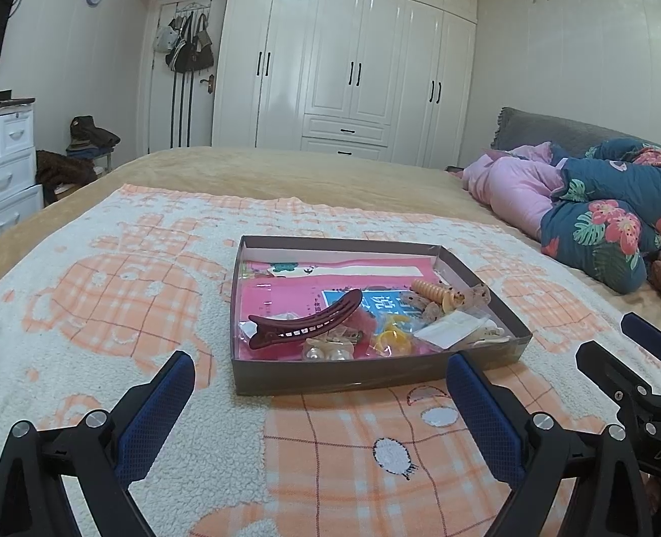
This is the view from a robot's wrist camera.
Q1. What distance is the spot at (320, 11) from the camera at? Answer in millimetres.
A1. 1989 millimetres, roughly.

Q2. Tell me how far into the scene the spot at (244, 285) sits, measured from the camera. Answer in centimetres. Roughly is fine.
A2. Depth: 35 centimetres.

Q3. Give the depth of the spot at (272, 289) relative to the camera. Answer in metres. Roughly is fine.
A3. 0.35 metres from the camera.

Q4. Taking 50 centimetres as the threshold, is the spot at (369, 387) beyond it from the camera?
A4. No

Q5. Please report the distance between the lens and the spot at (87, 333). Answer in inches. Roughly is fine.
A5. Maybe 9 inches.

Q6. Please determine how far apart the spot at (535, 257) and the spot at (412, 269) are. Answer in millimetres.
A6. approx 393 millimetres

